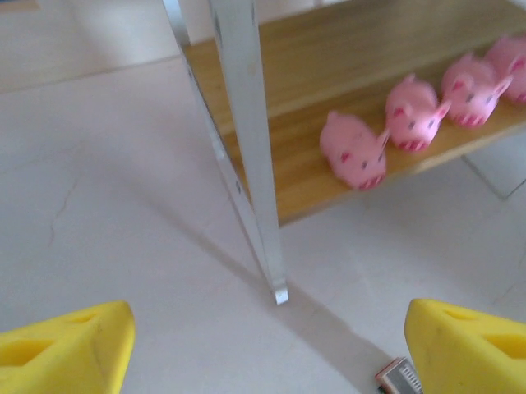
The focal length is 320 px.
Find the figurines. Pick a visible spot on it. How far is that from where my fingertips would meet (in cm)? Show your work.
Where the fingertips would meet: pixel (268, 316), depth: about 9.4 cm
Figurines: pixel (355, 152), depth: about 17.9 cm
Ahead = object depth - fingertip depth = 17.9 - 9.4 = 8.5 cm
Right of the fingertips: about 4.9 cm
Down from the fingertips: about -5.9 cm
Straight-line distance = sqrt(ahead^2 + right^2 + down^2) = sqrt(8.5^2 + 4.9^2 + (-5.9)^2) = 11.4 cm
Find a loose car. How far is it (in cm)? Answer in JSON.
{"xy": [400, 377], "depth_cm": 24.8}
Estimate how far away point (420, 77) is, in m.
0.24
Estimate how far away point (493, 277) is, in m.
0.32
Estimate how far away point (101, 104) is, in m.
0.50
